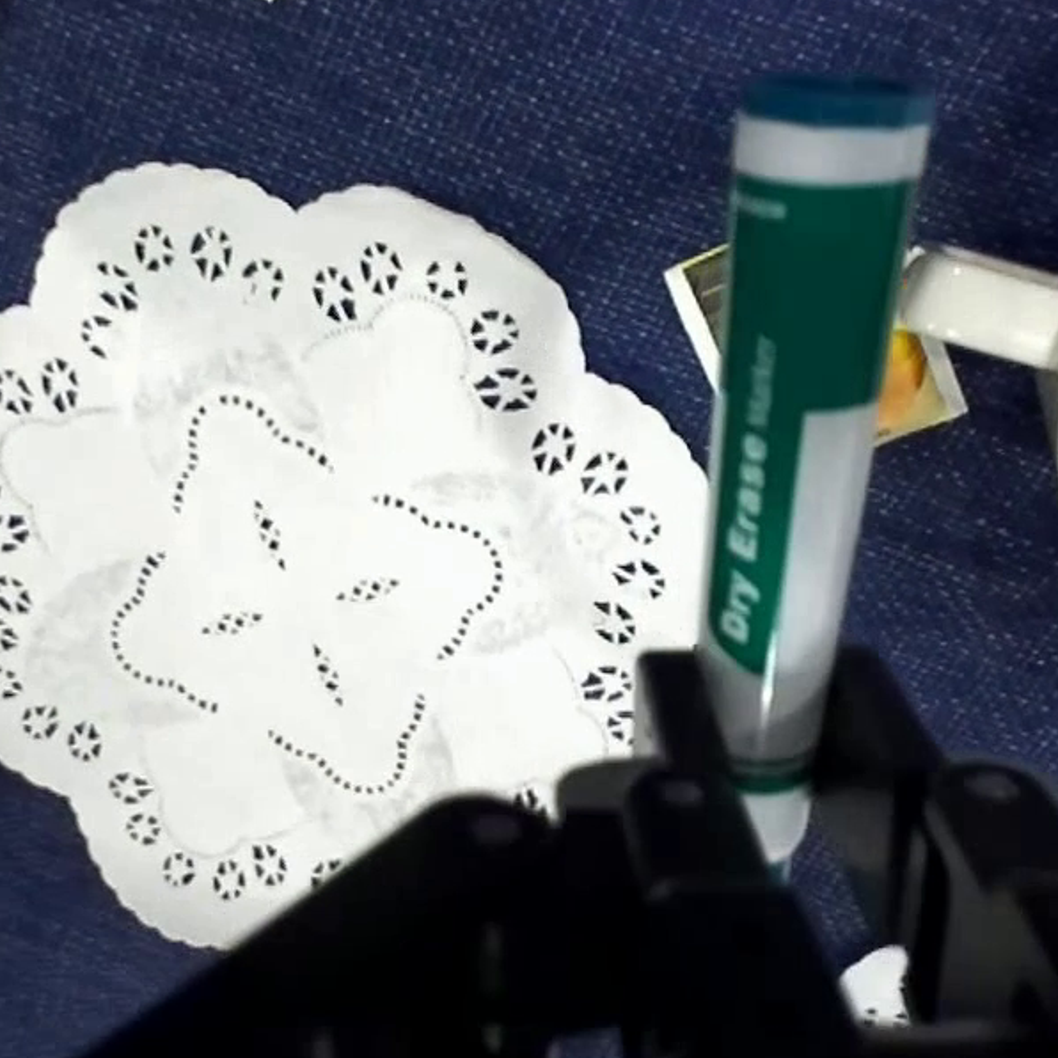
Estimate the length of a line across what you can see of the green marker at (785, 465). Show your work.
True size ~ 1.7 cm
Opposite edges: (711, 453), (866, 480)
Size in the image = sqrt((866 - 711)**2 + (480 - 453)**2) = 157 px
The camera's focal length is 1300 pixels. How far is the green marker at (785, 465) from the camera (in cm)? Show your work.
Distance = focal length * true size / size in the image = 1300 * 1.7 / 157 = 14.1 cm
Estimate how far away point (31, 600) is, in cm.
39.3
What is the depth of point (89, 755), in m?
0.411
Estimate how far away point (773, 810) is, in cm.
15.9
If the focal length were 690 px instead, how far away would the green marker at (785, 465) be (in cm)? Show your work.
Distance = focal length * true size / size in the image = 690 * 1.7 / 157 = 7.5 cm
